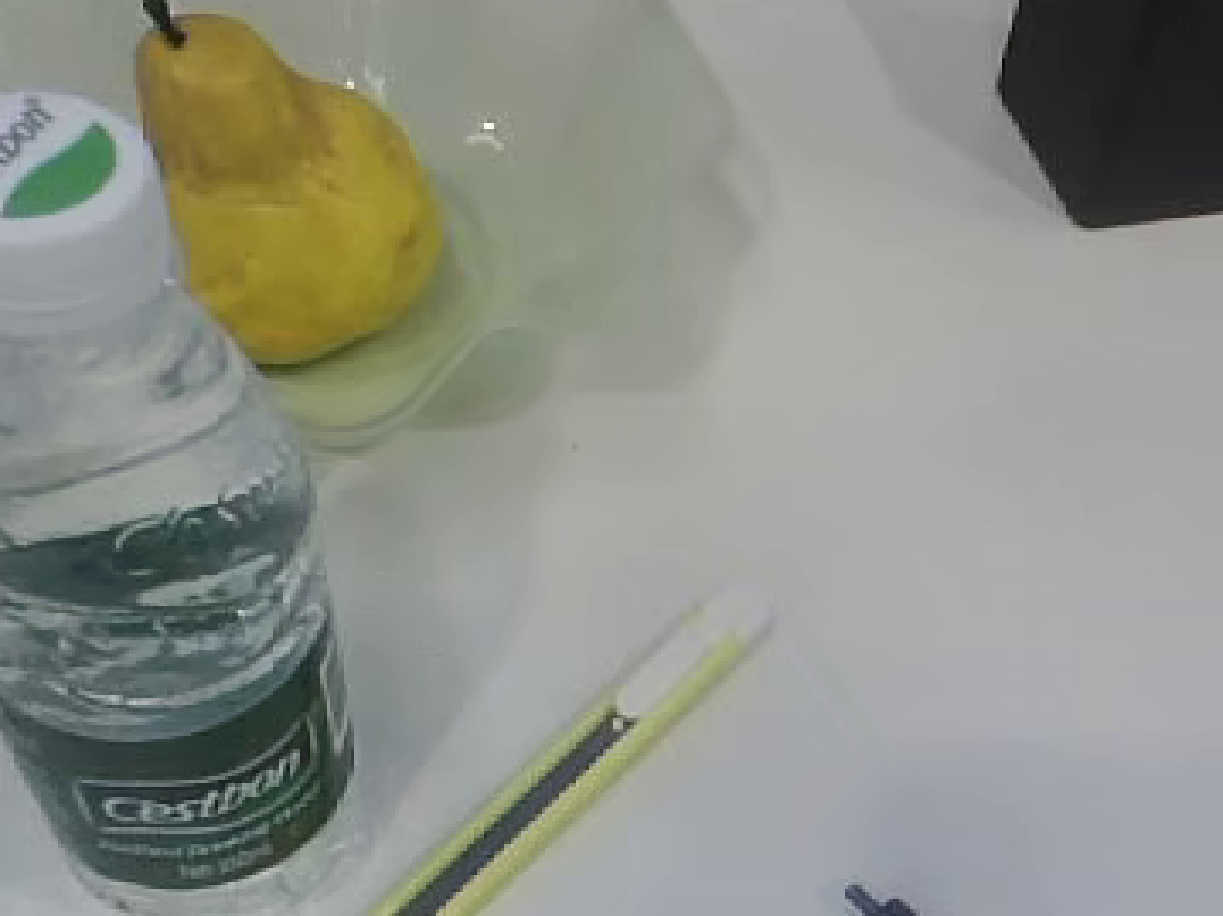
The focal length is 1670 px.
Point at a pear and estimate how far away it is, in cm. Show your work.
Pixel: (301, 199)
Edge pixels: (257, 37), (339, 346)
Span in the image = sqrt((339 - 257)^2 + (346 - 37)^2) = 320 px
Actual span ≈ 7.4 cm
Distance from the camera = focal length * actual span / span in the image = 1670 * 7.4 / 320 = 38.6 cm
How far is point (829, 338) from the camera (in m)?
0.479
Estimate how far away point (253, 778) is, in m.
0.307
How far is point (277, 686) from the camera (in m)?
0.294
